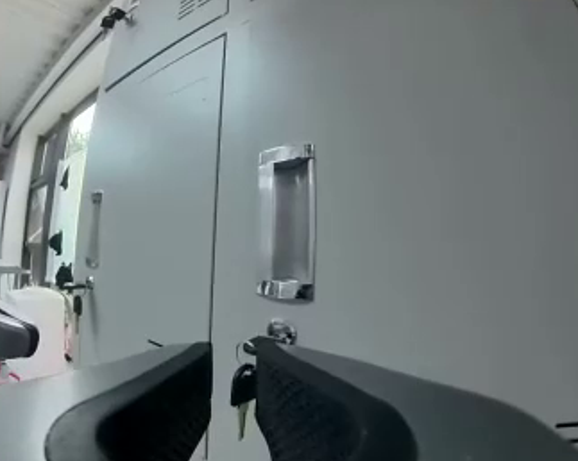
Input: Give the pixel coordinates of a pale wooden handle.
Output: can't see any pale wooden handle
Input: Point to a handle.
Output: (285, 222)
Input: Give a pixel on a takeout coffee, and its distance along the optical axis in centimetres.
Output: takeout coffee not found
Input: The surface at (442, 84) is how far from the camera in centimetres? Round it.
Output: about 15 centimeters
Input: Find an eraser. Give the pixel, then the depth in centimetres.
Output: not in frame
